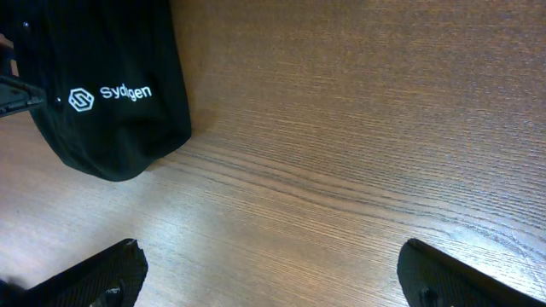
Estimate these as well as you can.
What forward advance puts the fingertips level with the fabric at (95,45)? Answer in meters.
Something like 0.192 m.
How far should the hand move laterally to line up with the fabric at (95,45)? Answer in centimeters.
15.9 cm to the left or so.
